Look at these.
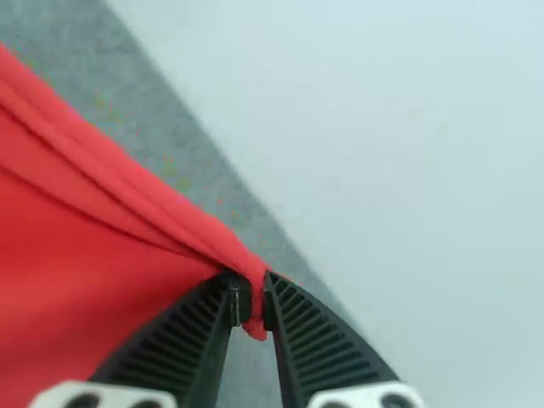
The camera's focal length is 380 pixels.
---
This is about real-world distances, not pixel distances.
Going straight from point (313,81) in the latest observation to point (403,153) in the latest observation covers 12.9 centimetres.
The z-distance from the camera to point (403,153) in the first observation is 43.2 centimetres.
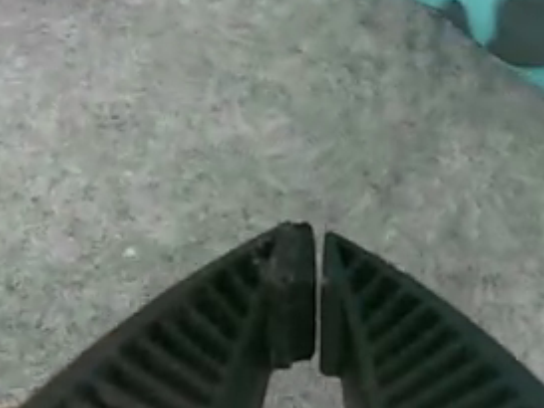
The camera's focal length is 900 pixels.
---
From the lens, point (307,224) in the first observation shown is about 52.0 centimetres away.
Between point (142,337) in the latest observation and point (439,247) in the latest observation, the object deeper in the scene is point (439,247) in the latest observation.
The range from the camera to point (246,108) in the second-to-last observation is 45.9 centimetres.
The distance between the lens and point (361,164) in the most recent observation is 24.5 centimetres.
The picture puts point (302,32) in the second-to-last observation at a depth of 40.8 centimetres.
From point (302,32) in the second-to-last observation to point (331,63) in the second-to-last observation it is 4.5 centimetres.
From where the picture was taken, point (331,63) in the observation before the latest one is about 41.1 centimetres away.
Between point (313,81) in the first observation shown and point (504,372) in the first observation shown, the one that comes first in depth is point (313,81) in the first observation shown.
